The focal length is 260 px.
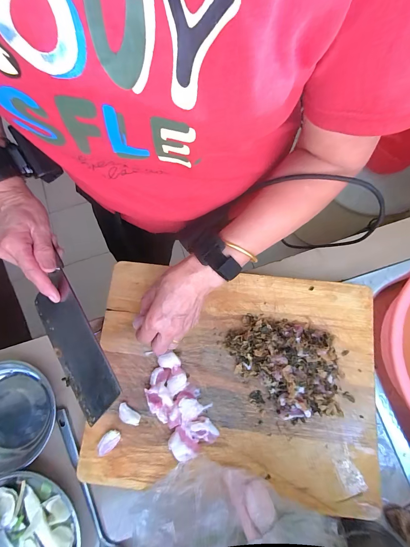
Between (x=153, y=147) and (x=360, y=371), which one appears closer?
(x=153, y=147)

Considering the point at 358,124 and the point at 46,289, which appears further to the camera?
the point at 46,289

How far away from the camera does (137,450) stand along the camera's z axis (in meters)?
0.356

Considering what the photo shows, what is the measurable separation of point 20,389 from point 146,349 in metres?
0.201

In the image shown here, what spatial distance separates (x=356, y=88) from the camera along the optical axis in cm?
18.4

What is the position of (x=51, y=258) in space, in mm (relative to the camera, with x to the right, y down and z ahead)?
(-188, -19, 320)

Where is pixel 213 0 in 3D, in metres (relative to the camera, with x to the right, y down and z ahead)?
(0.004, -0.127, 0.122)

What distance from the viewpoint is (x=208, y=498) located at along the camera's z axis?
300mm

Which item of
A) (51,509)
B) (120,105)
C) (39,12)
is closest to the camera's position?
(39,12)

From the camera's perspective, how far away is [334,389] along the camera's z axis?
0.363 m

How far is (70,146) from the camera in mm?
216

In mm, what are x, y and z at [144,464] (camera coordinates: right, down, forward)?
(-82, 257, 352)

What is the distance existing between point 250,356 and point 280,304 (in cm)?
9.1

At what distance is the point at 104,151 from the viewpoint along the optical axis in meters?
0.215

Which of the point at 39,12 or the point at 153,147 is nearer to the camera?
the point at 39,12

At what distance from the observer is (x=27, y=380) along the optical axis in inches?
15.61

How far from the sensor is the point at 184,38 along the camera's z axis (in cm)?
13.4

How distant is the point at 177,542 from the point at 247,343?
0.797 ft

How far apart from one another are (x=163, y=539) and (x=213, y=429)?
0.128 m

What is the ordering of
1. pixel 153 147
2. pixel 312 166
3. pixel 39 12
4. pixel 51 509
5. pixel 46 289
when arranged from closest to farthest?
pixel 39 12 → pixel 153 147 → pixel 312 166 → pixel 46 289 → pixel 51 509

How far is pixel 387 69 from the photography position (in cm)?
17.0

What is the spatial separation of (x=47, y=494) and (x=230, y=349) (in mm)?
326

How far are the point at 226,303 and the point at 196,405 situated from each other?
0.148 m
